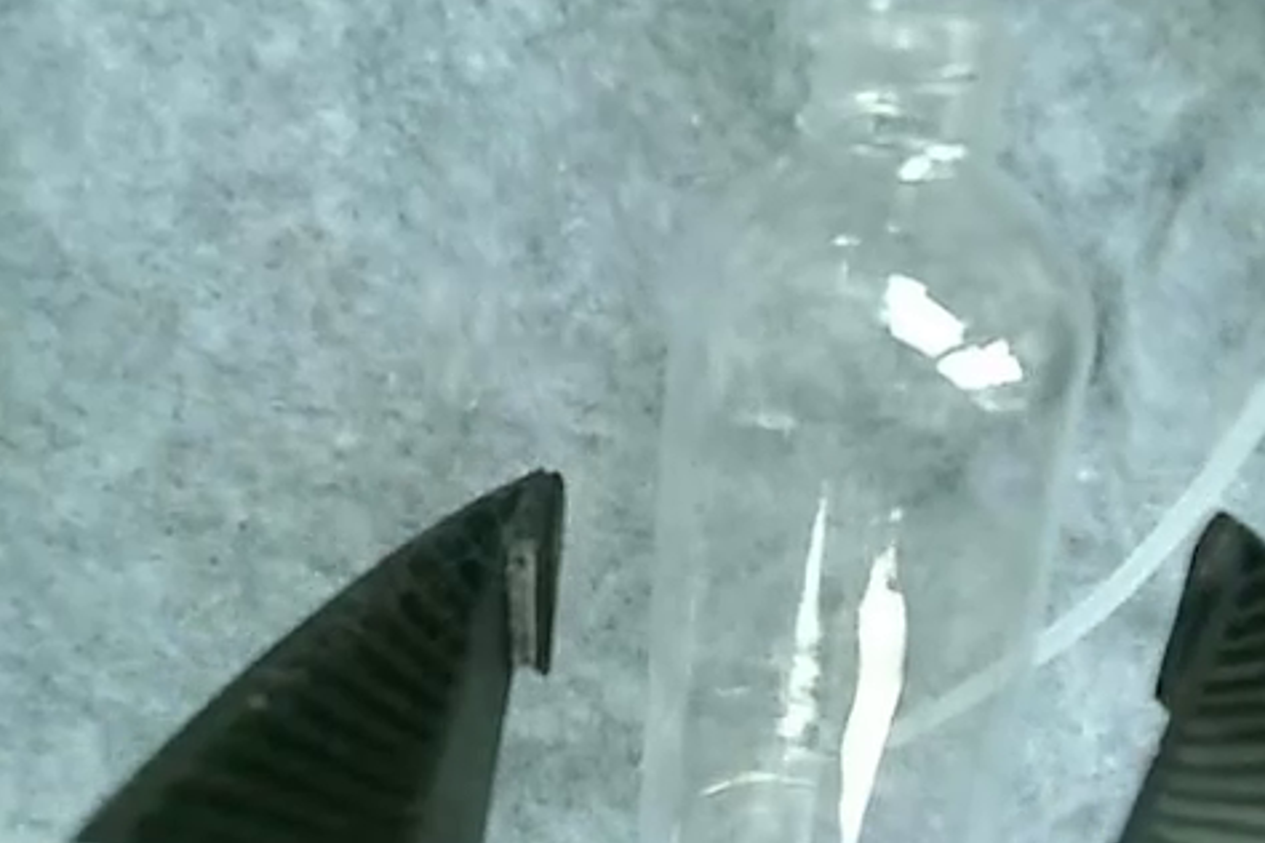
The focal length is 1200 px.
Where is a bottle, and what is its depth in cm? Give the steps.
Position in the image: (882, 334)
Opposite edges: (662, 453), (1053, 479)
Span in the image = √((1053 - 662)² + (479 - 453)²) = 392 px
True span ≈ 4.8 cm
Depth = focal length · true span / span in the image = 1200 · 4.8 / 392 = 14.7 cm
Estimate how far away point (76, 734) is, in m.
0.168
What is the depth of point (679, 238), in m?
0.137
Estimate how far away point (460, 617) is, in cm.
10.4
